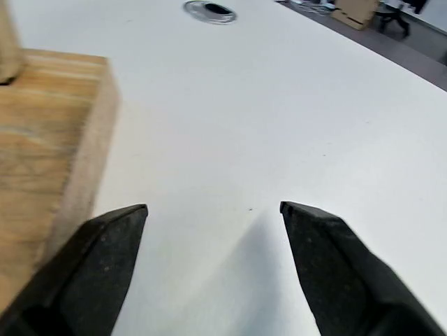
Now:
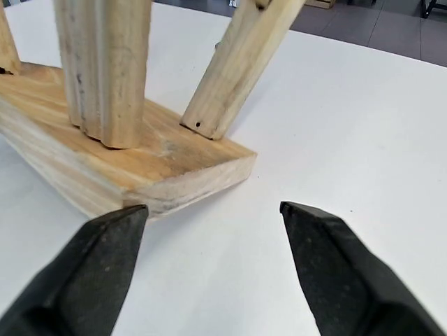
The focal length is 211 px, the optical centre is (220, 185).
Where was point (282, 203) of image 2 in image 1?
on the gripper
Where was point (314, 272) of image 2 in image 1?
on the gripper
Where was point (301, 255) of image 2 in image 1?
on the gripper
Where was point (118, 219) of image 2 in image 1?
on the gripper
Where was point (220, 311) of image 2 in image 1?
out of view
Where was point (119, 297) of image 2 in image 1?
on the gripper
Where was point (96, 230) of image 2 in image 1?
on the gripper
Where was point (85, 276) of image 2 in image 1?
on the gripper
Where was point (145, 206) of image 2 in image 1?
on the gripper
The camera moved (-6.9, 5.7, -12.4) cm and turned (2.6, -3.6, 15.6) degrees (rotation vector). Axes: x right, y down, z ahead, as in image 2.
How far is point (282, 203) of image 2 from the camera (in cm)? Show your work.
Match in image 1: it moves with the camera, so can't triangulate
Depth ≈ 10.2 cm
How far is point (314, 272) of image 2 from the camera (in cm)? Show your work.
Match in image 1: it moves with the camera, so can't triangulate
Depth ≈ 7.2 cm
